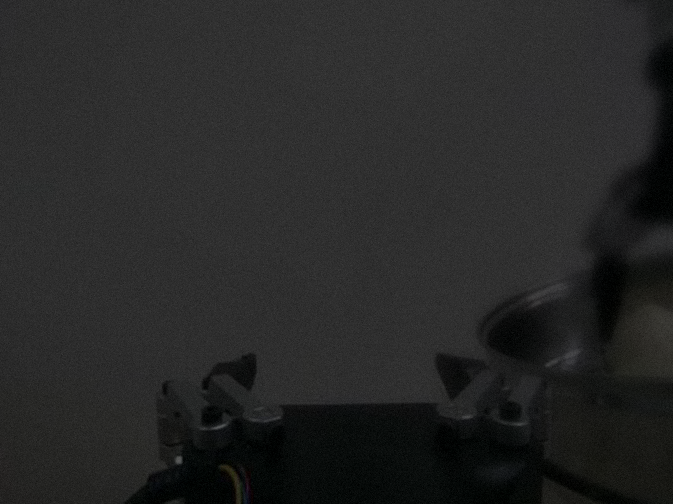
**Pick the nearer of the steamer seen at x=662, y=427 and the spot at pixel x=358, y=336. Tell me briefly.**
Should be the steamer seen at x=662, y=427.

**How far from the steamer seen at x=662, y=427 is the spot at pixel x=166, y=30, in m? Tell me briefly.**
Just about 0.656 metres.

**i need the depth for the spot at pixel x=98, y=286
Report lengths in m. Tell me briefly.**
Maybe 0.616 metres.

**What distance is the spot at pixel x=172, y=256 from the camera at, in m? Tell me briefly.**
Somewhere near 0.617 metres.

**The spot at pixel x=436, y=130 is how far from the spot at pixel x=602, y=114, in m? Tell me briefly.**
Looks like 0.228 metres.

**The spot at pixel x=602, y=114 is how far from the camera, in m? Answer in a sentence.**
It's about 0.621 metres away.

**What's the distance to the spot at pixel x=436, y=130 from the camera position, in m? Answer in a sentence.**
It's roughly 0.617 metres from the lens.

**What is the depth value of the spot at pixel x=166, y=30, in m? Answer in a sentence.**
The camera is 0.593 metres from the spot at pixel x=166, y=30.

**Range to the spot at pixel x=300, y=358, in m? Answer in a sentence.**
It's roughly 0.634 metres from the lens.

